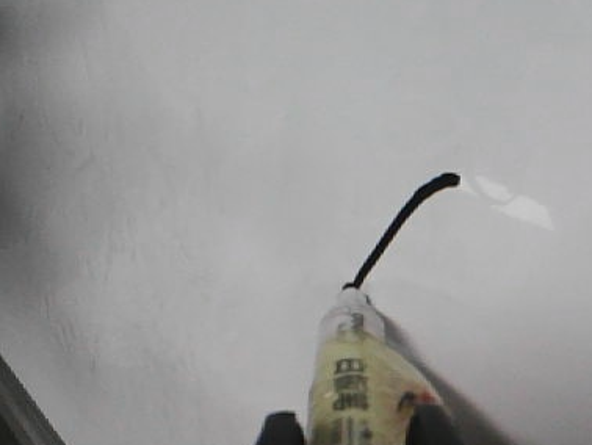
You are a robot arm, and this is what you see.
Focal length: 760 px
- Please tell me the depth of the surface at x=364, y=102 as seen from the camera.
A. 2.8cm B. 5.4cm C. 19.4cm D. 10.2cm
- C
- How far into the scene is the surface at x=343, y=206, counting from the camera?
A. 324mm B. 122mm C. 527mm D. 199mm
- D
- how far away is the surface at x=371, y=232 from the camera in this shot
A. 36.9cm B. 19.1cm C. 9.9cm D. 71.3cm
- B
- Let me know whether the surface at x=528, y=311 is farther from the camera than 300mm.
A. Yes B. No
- B
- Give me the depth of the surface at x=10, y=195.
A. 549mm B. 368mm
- B
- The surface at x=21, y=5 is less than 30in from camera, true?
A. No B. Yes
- B
